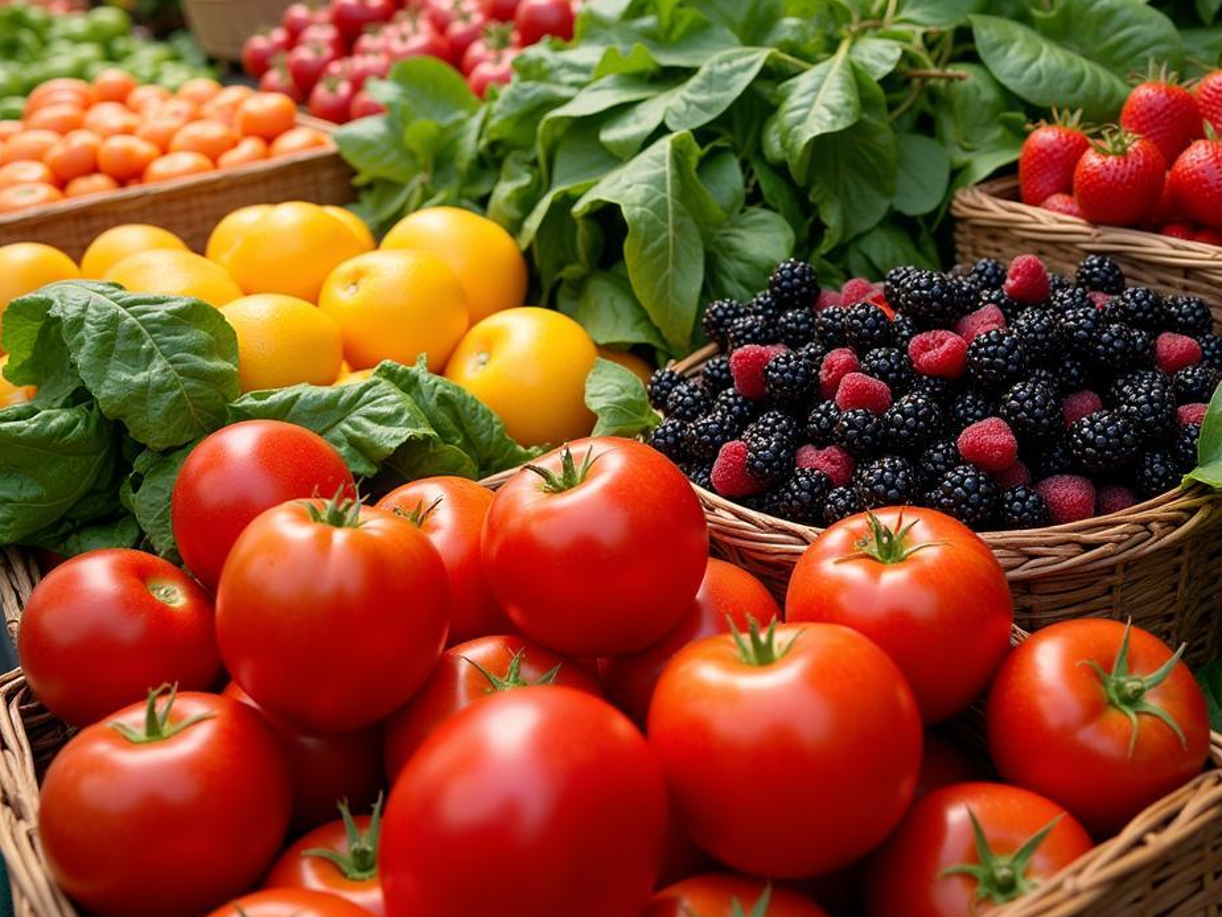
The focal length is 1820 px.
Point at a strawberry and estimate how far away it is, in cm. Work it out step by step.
Position in the image: (1119, 180)
Opposite edges: (1089, 221), (1148, 142)
Size in pixels = sqrt((1148 - 1089)**2 + (221 - 142)**2) = 99 px
Actual size ~ 4.2 cm
Distance from the camera = focal length * actual size / size in pixels = 1820 * 4.2 / 99 = 77.2 cm
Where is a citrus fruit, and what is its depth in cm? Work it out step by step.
Position in the image: (529, 373)
Opposite edges: (473, 327), (592, 426)
Size in pixels = sqrt((592 - 473)**2 + (426 - 327)**2) = 155 px
Actual size ~ 6.8 cm
Distance from the camera = focal length * actual size / size in pixels = 1820 * 6.8 / 155 = 79.8 cm
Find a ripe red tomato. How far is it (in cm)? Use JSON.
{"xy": [523, 838], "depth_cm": 49.5}
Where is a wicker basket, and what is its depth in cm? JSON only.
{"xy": [1066, 560], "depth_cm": 62.9}
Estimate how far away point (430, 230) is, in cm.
87.1
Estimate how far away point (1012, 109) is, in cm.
89.2
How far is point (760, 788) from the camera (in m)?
0.515
